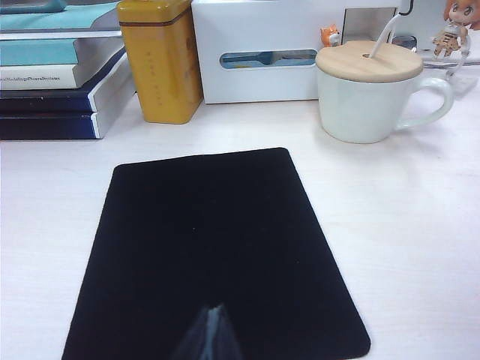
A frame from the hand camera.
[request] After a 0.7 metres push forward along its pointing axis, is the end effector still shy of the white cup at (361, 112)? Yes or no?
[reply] No
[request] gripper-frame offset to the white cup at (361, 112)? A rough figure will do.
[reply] Right 12 centimetres, down 4 centimetres and forward 27 centimetres
